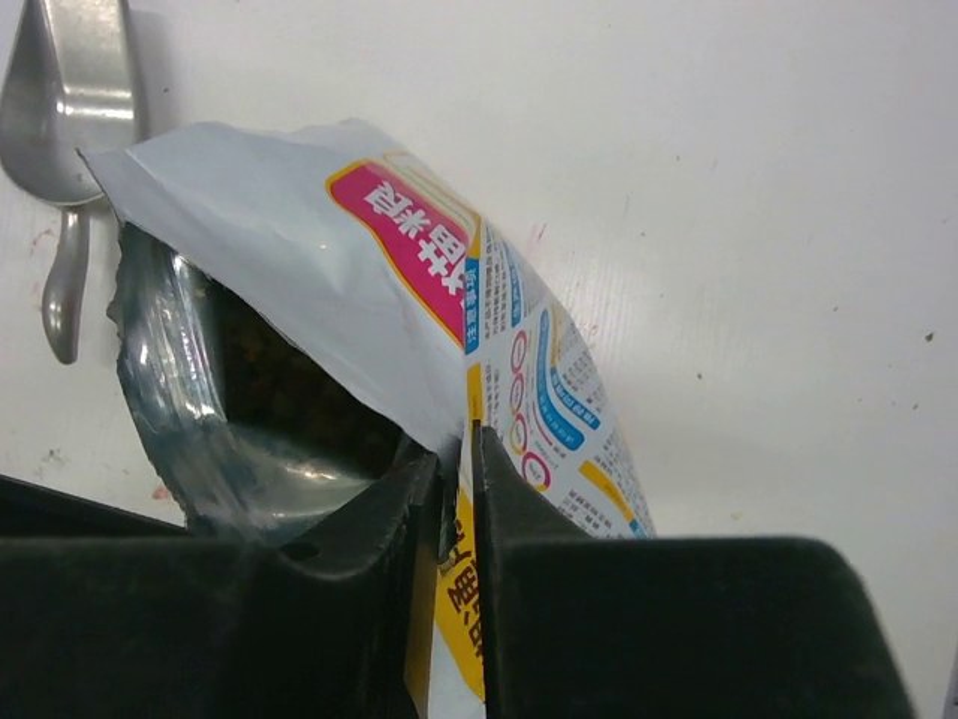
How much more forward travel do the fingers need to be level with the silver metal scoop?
roughly 303 millimetres
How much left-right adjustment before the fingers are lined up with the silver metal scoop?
left: 268 millimetres
